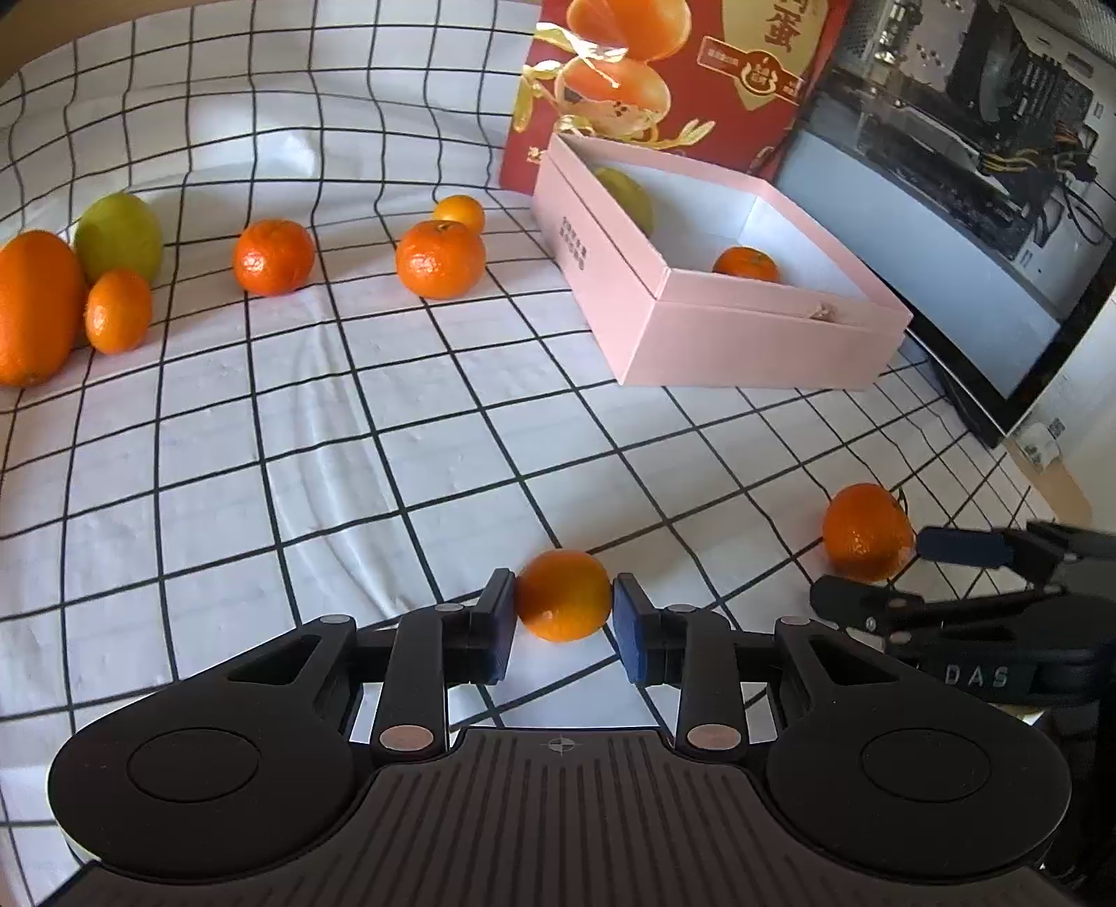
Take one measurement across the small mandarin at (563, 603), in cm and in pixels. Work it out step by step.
True size ~ 2.5 cm
Edge pixels: (563, 550), (563, 642)
Size in the image = 642 - 550 = 92 px
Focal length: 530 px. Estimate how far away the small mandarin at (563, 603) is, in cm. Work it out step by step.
Distance = focal length * true size / size in the image = 530 * 2.5 / 92 = 14.4 cm
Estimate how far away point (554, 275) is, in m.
0.306
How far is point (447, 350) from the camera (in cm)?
24.2
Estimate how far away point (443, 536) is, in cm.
17.9
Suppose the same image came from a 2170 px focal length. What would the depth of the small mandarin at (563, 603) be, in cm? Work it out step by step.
Distance = focal length * true size / size in the image = 2170 * 2.5 / 92 = 59.0 cm
